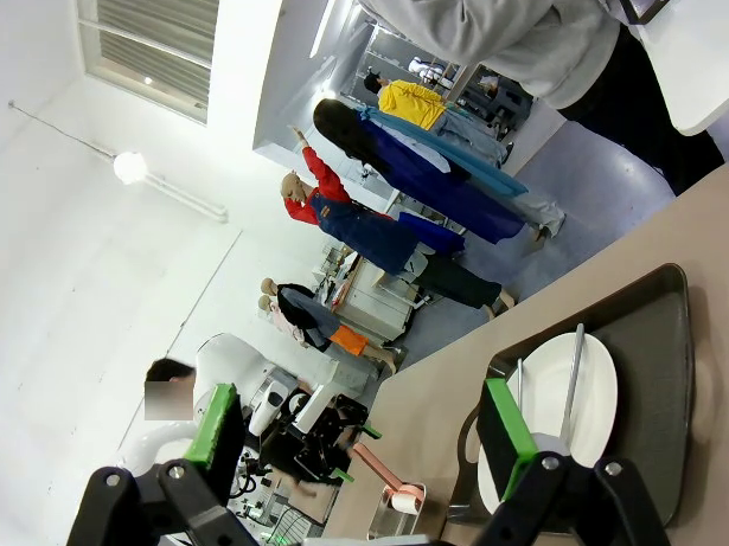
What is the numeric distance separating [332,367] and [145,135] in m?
3.762

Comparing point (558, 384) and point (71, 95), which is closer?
point (558, 384)

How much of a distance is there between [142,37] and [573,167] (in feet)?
13.735

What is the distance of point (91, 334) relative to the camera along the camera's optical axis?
405.3cm

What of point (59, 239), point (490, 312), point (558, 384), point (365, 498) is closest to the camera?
point (558, 384)

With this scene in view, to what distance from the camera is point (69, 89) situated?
3.842 meters

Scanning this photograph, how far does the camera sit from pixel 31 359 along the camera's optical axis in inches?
140.75

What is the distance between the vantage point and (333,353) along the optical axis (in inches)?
205.09

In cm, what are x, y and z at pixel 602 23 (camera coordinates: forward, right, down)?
(74.8, 53.3, -56.5)

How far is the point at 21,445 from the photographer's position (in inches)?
126.10

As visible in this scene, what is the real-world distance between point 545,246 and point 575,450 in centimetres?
223.0

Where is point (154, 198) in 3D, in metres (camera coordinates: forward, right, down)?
(5.007, -2.680, -0.956)

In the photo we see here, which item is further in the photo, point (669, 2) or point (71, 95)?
point (71, 95)

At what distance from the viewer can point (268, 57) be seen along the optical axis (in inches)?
134.27

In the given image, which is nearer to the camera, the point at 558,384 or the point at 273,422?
the point at 558,384

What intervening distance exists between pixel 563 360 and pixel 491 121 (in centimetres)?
456.2

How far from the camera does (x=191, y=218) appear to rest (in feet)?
17.024

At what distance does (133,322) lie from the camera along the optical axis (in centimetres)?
437.1

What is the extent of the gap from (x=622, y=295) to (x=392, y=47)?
6212mm

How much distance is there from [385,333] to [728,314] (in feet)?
14.765

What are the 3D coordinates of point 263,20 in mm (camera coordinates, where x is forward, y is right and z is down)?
(3103, -846, -2105)

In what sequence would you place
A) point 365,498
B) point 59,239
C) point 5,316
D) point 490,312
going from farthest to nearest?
point 59,239 → point 5,316 → point 490,312 → point 365,498

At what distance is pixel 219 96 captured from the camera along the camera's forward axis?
12.744ft
